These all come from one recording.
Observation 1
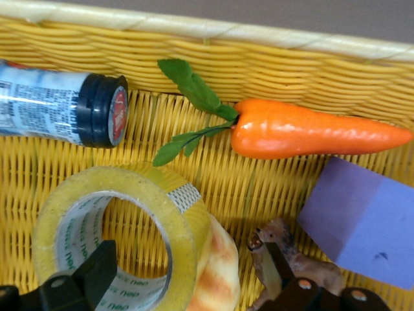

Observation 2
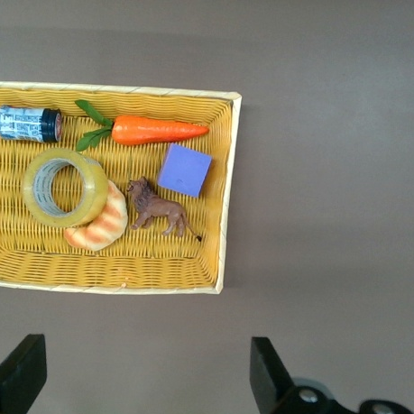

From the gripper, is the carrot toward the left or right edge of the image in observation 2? left
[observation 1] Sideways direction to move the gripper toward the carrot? right
